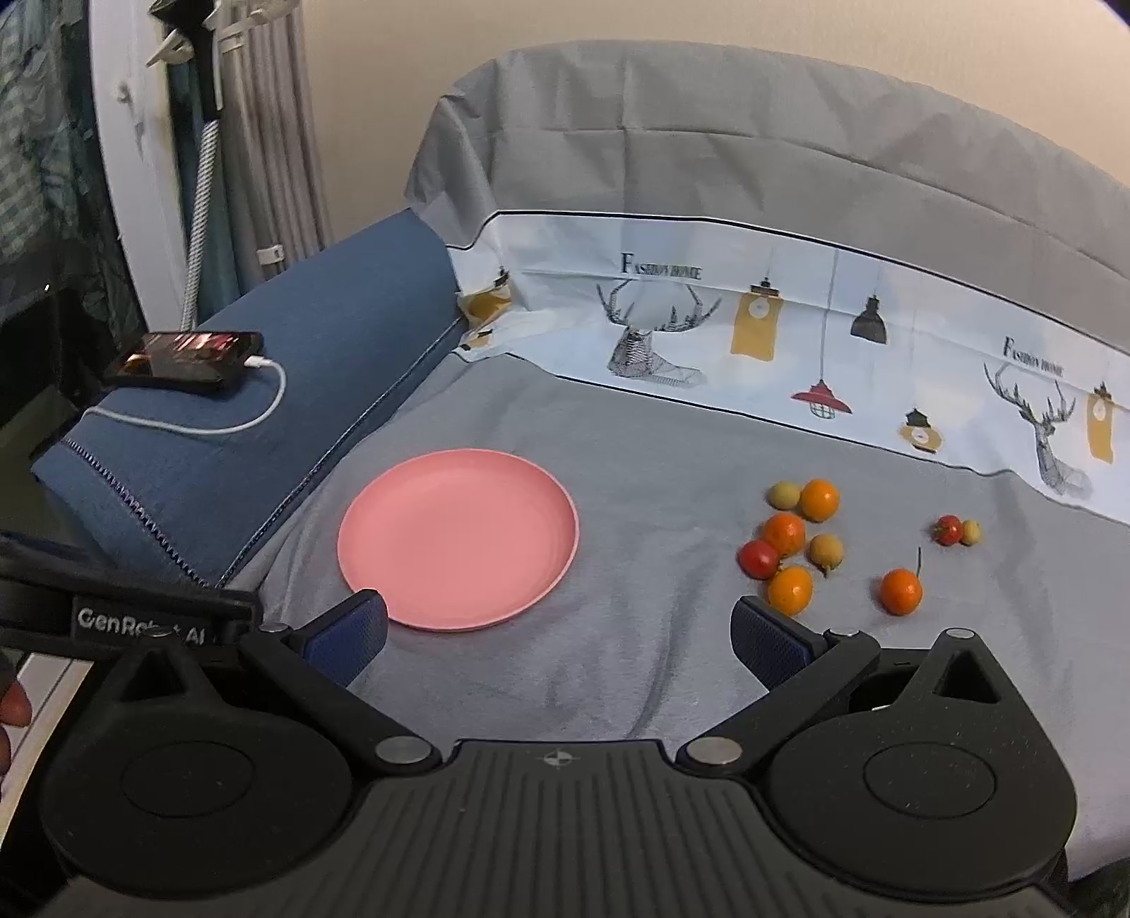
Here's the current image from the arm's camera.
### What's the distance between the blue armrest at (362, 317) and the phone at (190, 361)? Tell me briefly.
Approximately 0.194 m.

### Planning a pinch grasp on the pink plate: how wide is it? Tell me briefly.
Looks like 0.193 m.

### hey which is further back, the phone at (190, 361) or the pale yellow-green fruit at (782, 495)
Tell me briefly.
Looks like the pale yellow-green fruit.

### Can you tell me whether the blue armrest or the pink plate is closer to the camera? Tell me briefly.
The pink plate.

